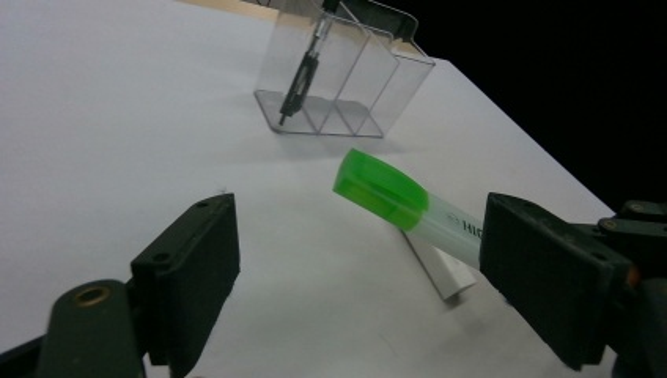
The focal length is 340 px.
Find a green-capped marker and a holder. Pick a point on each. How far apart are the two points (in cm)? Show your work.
Green-capped marker: pixel (372, 183), depth: about 14.2 cm
Holder: pixel (346, 66), depth: about 25.3 cm
Difference in the image plane: about 8.8 cm
Depth difference = 25.3 - 14.2 = 11.1 cm
Distance = sqrt(difference in the image plane^2 + depth difference^2) = sqrt(8.8^2 + 11.1^2) = 14.2 cm
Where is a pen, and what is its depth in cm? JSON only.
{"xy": [302, 81], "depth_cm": 24.8}
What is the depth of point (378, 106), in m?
0.303
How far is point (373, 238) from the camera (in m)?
0.244
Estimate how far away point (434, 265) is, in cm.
23.4
